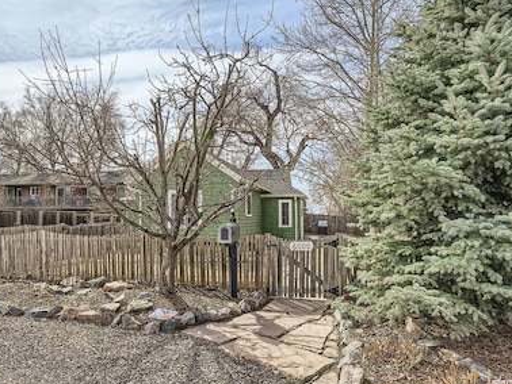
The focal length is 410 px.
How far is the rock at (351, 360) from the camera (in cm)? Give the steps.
Edges: (338, 361), (364, 357)
Real span ≈ 25.5 cm
Apparent span = √((364 - 338)² + (361 - 357)²) = 26 px
Distance = focal length × real span / apparent span = 410 × 25.5 / 26 = 402.1 cm
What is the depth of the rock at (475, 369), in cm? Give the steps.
Edges: (458, 360), (496, 379)
Real span ≈ 37.9 cm
Apparent span = √((496 - 458)² + (379 - 360)²) = 42 px
Distance = focal length × real span / apparent span = 410 × 37.9 / 42 = 370.0 cm
